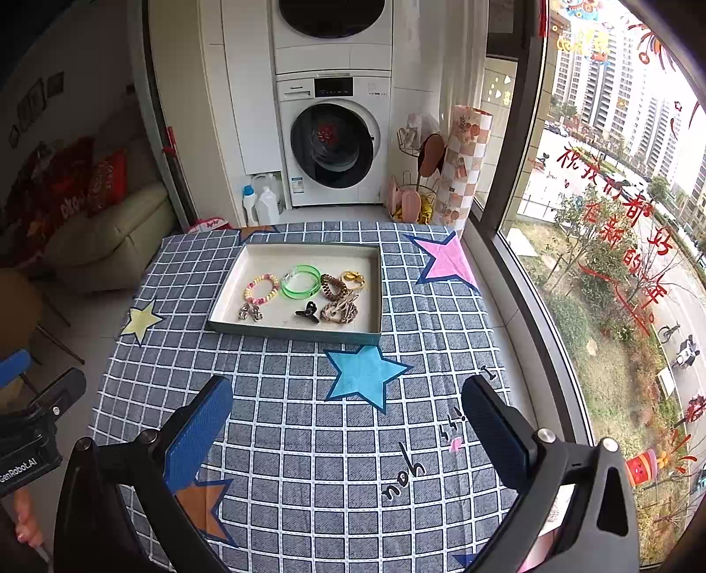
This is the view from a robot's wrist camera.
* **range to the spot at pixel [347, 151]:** 1.242 metres
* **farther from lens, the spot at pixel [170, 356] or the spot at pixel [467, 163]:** the spot at pixel [467, 163]
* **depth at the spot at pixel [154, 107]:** 0.789 metres
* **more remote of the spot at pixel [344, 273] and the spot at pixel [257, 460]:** the spot at pixel [344, 273]
